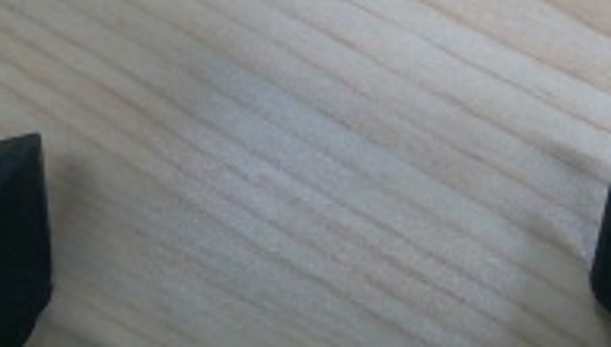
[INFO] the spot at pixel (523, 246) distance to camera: 11 cm
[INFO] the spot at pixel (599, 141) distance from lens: 12 cm
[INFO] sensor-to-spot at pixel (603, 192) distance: 11 cm
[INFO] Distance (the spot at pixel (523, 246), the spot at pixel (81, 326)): 7 cm
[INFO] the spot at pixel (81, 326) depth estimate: 10 cm
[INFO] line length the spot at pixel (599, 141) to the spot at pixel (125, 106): 8 cm
